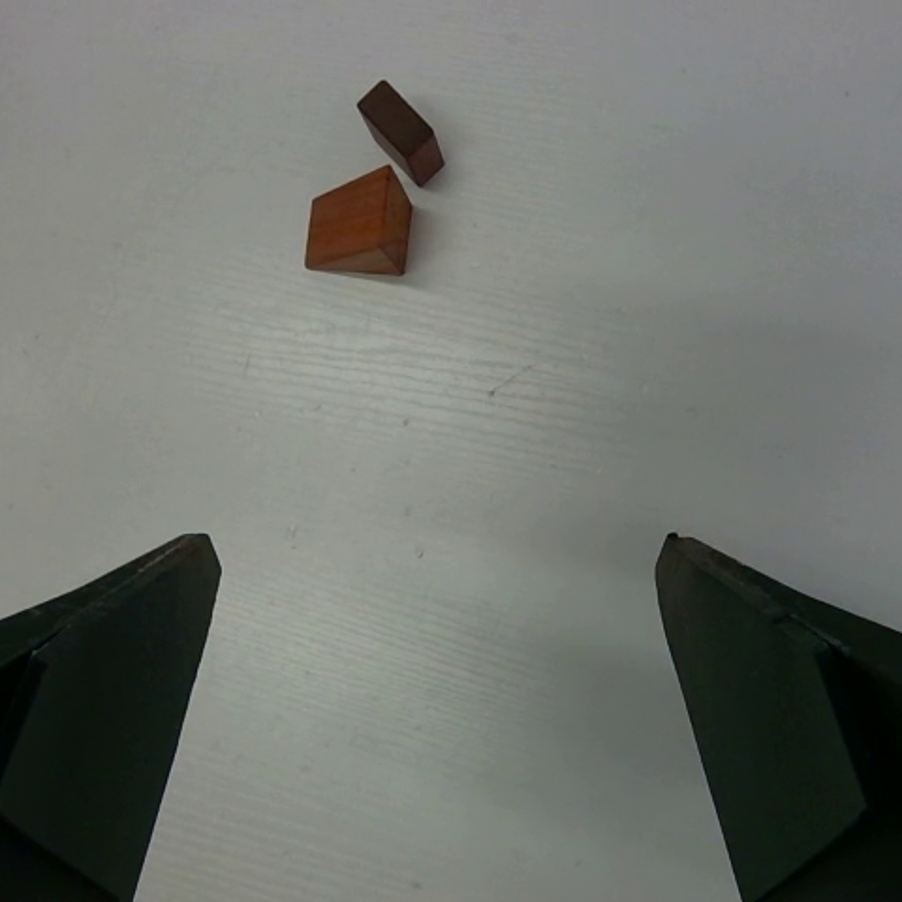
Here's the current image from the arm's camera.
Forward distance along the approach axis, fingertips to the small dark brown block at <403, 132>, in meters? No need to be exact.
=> 0.18 m
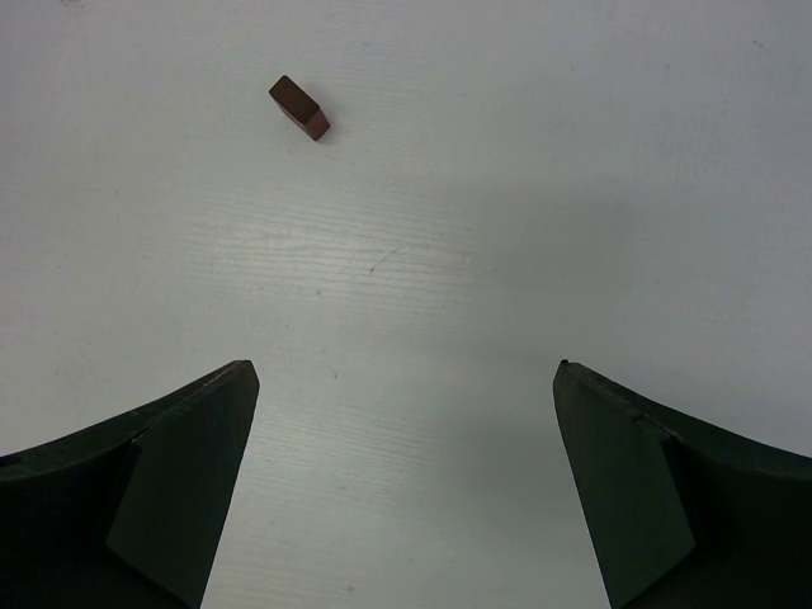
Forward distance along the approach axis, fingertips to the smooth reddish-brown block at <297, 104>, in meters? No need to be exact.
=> 0.19 m
